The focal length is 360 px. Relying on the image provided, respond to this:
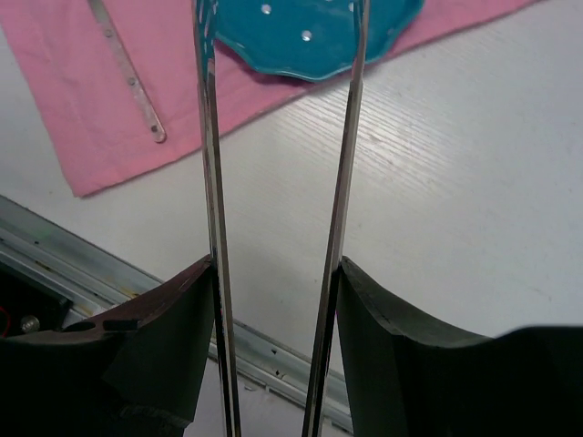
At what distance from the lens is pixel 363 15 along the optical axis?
0.30 meters

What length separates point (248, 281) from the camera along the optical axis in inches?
13.28

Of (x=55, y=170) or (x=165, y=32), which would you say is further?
(x=55, y=170)

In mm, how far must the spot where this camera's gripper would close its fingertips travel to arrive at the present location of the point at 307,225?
181

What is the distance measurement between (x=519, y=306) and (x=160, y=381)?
339 mm

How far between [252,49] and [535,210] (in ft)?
0.93

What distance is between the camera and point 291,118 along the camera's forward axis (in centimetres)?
32.0

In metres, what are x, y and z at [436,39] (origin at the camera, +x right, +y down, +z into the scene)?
(0.125, -0.159, 0.305)

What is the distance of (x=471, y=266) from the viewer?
0.32 metres

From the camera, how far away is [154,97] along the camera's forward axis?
0.32 meters

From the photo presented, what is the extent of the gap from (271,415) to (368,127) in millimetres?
287

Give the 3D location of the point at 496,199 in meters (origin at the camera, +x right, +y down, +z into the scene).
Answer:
(0.182, -0.021, 0.314)

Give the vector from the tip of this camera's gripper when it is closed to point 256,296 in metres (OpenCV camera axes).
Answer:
(-0.027, 0.052, 0.189)

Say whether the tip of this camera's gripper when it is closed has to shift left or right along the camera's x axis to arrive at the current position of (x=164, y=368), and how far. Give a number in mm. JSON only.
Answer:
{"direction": "left", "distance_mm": 25}

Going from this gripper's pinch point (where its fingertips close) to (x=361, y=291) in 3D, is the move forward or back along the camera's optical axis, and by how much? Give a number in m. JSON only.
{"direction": "back", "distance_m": 0.047}

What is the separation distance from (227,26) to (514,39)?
245 millimetres

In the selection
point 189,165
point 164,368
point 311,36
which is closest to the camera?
point 164,368

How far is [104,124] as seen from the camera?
328mm

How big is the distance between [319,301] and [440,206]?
0.14 m

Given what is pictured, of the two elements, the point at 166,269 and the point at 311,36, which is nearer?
the point at 311,36

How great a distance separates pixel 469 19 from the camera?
297mm

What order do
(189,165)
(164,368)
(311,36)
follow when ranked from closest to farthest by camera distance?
(164,368) < (311,36) < (189,165)

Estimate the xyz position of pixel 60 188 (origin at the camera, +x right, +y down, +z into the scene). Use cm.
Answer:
(-22.3, -3.5, 34.0)

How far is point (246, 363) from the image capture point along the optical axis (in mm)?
345

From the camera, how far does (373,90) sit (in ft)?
1.03

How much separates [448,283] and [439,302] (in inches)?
0.77

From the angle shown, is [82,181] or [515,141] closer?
[515,141]
